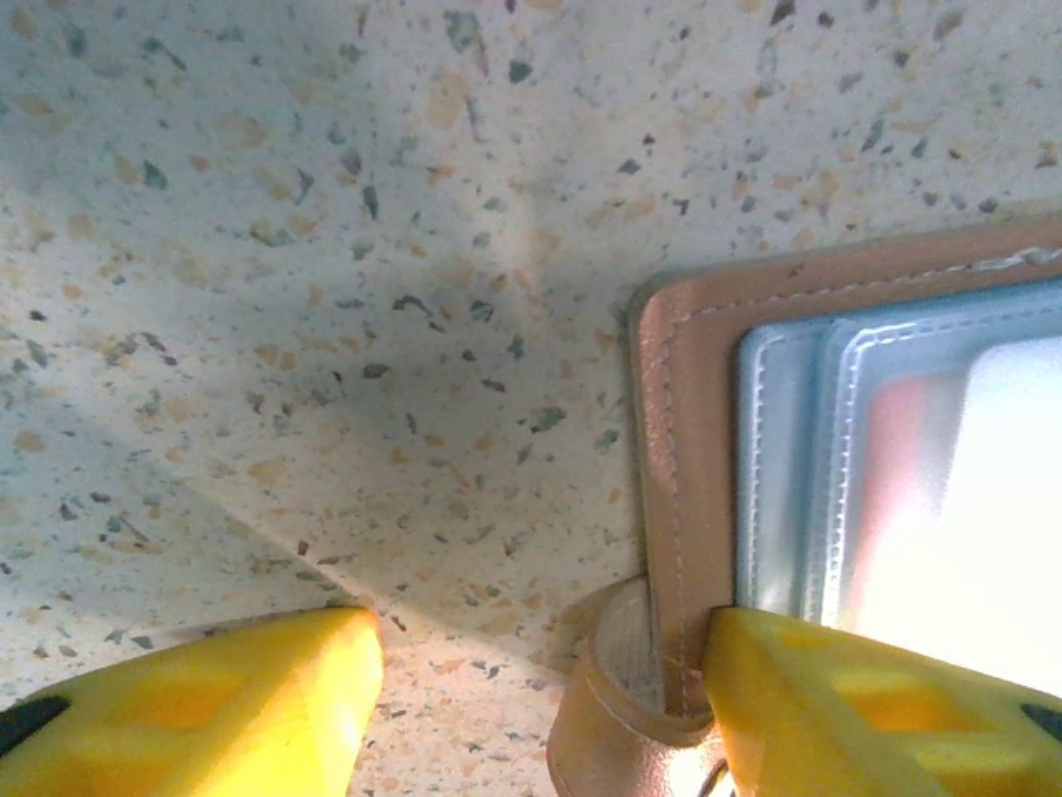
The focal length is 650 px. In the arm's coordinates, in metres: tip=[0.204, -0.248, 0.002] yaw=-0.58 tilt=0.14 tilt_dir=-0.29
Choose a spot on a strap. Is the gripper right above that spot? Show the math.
Strap: at (618, 746)
Where the gripper would land: (539, 635)
Error right in the image ≈ 0.010 m
Error up in the image ≈ -0.013 m
Image right, in the arm's axes = (cos(yaw), sin(yaw)) = (cos(-0.58), sin(-0.58)) = (0.836, -0.548)
Image up, in the arm's axes = (-sin(yaw), cos(yaw)) = (0.548, 0.836)
Move = error right · image right + error up · image up = 0.010 · (0.836, -0.548) + (-0.013) · (0.548, 0.836) = (0.001, -0.016) m
Target = tip + move = (0.204, -0.248) + (0.001, -0.016) = (0.205, -0.264) m
Distance to move = √(0.001² + (-0.016)²) = 0.016 m
Lined up (within 0.02 m)? 0.016 < 0.02, so yes
